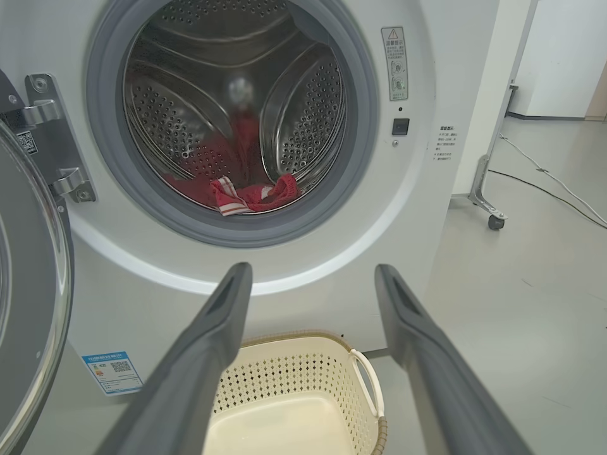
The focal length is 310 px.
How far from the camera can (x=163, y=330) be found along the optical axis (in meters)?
0.455

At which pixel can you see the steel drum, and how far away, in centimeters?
(306, 114), 66.5 centimeters

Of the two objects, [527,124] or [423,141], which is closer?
[423,141]

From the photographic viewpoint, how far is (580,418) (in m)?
0.485

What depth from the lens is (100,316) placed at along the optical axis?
1.394 feet

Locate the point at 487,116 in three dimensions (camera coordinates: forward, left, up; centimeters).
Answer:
(101.2, -61.6, 37.2)

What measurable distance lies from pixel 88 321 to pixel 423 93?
530mm

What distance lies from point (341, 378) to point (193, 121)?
23.18 inches

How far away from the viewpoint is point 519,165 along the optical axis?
5.516ft

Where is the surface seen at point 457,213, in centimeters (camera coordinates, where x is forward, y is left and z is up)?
(116.7, -59.5, 5.2)

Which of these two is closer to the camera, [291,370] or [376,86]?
[376,86]

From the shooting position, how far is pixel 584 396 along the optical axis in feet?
1.712

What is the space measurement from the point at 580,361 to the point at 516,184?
108.2 cm

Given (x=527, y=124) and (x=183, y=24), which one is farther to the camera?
(x=527, y=124)

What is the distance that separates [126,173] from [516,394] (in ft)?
2.383

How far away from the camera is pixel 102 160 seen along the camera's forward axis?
1.158ft

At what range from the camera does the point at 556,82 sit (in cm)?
263.4

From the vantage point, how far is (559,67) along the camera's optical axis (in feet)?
8.445
